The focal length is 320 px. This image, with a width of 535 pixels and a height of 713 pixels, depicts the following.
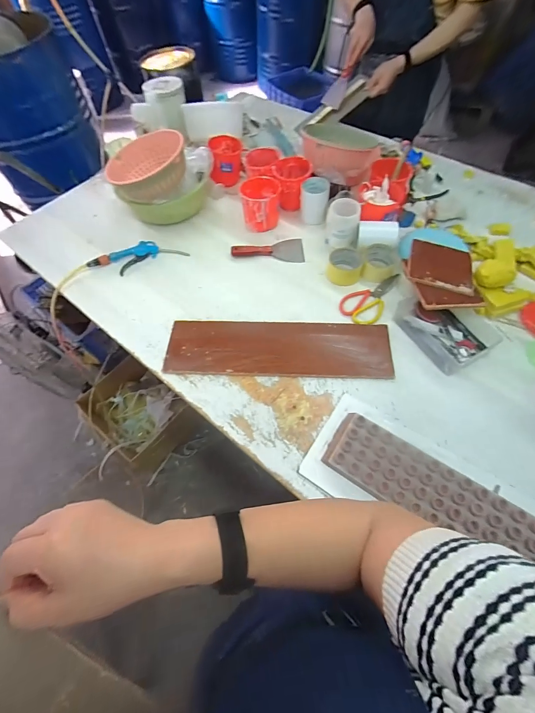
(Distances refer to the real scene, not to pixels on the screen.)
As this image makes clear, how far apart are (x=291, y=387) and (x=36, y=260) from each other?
94.2cm

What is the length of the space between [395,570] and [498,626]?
0.252ft

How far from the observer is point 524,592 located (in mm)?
183

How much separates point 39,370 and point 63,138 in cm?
115.6

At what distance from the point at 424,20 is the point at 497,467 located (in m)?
1.465

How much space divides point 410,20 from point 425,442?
1.431m

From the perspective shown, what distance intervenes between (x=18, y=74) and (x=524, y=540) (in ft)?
7.459

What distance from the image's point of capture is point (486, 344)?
0.725m

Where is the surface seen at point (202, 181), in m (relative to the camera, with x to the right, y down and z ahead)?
(-0.200, -0.536, 0.971)

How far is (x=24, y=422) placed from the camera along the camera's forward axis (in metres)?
1.582

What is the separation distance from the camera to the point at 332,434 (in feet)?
2.151

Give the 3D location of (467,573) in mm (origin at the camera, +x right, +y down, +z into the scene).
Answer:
(130, 140, 205)

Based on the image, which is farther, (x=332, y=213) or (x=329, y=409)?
(x=332, y=213)

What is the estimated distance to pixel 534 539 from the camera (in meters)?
0.519

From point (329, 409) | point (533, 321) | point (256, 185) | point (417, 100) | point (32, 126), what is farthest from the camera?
point (32, 126)

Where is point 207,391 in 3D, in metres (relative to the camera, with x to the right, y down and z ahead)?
(-0.136, 0.079, 0.723)

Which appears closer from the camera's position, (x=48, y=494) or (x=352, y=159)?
(x=352, y=159)

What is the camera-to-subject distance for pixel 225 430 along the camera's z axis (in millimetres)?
675

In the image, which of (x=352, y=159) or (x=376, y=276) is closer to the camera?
(x=376, y=276)

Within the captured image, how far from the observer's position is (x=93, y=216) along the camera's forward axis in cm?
106.5

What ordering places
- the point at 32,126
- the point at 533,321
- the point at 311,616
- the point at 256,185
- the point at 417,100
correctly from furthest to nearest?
the point at 32,126 > the point at 417,100 > the point at 256,185 > the point at 533,321 > the point at 311,616

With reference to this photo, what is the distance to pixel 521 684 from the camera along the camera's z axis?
14.4 cm

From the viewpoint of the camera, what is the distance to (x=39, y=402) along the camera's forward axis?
159.1 centimetres
